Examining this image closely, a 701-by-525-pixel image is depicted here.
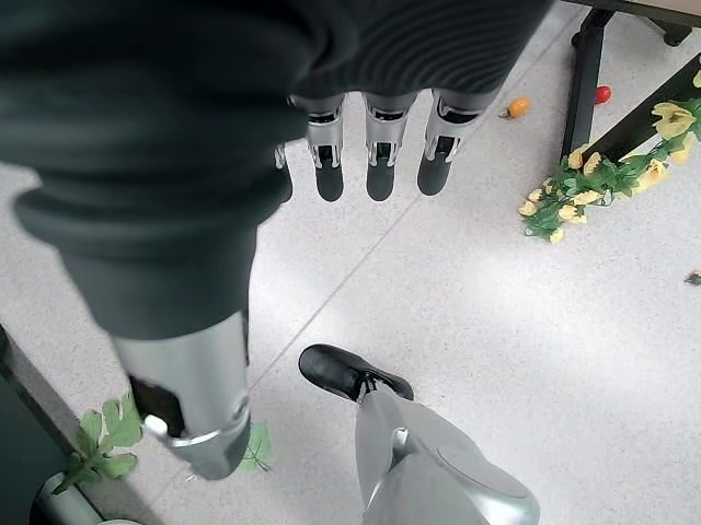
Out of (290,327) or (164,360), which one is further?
(290,327)

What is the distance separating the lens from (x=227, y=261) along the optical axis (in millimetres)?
67

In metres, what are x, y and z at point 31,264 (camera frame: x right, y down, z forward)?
(-0.568, -0.027, 0.648)

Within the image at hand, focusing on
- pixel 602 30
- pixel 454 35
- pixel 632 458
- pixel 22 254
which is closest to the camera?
pixel 454 35

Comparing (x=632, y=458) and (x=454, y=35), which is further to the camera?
(x=632, y=458)

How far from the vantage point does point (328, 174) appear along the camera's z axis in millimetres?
184

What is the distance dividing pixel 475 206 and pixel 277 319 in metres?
0.397

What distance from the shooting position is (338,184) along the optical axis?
0.642 feet

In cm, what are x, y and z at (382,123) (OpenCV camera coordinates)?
(2.1, -6.7, 14.9)

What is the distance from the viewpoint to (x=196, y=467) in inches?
3.82

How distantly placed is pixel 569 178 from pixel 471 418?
15.41 inches

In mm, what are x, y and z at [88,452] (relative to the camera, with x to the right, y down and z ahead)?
(-405, 287, 568)

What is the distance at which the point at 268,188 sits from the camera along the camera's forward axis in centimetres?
6.5

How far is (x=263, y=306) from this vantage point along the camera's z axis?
0.602 m

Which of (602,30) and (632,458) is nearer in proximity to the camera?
(632,458)

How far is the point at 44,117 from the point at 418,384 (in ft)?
1.892

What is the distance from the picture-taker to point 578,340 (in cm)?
54.9

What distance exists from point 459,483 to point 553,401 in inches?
15.84

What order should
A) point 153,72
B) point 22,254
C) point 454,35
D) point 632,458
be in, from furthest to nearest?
point 22,254 → point 632,458 → point 454,35 → point 153,72

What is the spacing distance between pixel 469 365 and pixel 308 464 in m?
0.303

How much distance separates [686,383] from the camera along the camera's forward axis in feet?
1.723

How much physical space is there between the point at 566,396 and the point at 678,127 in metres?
0.391

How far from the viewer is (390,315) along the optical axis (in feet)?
1.903
